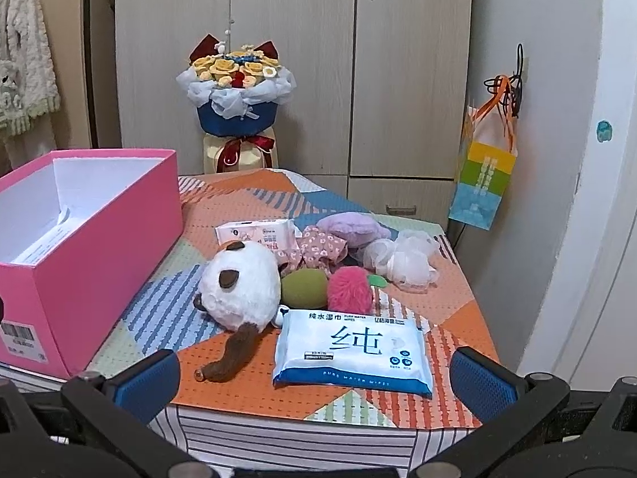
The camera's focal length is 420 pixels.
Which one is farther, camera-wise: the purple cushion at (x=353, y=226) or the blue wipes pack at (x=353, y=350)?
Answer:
the purple cushion
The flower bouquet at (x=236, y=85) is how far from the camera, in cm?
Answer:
around 88.4 centimetres
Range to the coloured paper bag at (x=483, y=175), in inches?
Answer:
around 32.9 inches
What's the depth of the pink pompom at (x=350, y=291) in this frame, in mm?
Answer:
around 363 millimetres
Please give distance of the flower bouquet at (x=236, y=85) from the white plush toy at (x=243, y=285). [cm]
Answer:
around 68.6 centimetres
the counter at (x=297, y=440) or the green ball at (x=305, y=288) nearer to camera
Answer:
the counter
